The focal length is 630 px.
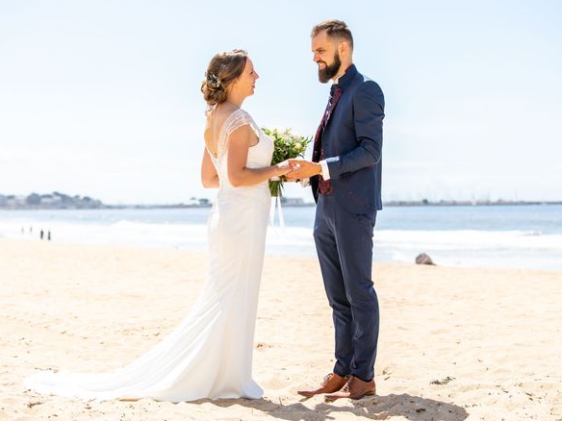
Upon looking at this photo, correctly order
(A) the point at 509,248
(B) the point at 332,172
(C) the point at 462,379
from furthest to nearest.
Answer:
1. (A) the point at 509,248
2. (C) the point at 462,379
3. (B) the point at 332,172

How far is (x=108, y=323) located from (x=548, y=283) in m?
8.03

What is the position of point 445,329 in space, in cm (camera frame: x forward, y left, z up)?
(723, -188, -136)

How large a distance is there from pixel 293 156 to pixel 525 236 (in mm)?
28633

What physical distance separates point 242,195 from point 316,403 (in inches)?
59.2

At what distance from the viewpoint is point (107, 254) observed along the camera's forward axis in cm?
1930

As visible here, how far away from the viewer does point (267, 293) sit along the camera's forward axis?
33.8 feet

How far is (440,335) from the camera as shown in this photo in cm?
688

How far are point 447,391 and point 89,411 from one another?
245 cm

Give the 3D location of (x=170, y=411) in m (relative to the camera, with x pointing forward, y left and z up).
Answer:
(3.81, 0.67, -1.22)

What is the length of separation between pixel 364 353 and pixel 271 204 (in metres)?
1.26

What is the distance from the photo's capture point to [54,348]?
6.14m

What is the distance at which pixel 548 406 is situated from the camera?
3.99m

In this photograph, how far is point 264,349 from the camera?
20.5 ft

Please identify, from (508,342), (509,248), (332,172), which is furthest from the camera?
(509,248)

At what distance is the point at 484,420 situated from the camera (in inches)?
149

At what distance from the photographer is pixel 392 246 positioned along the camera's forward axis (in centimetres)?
2583

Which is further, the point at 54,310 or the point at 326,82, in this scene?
the point at 54,310

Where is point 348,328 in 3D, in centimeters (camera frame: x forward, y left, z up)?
(448, -48, -84)

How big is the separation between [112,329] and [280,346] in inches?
83.9

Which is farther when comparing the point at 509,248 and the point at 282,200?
the point at 509,248

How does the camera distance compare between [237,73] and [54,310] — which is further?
[54,310]

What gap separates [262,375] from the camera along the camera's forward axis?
5.11m
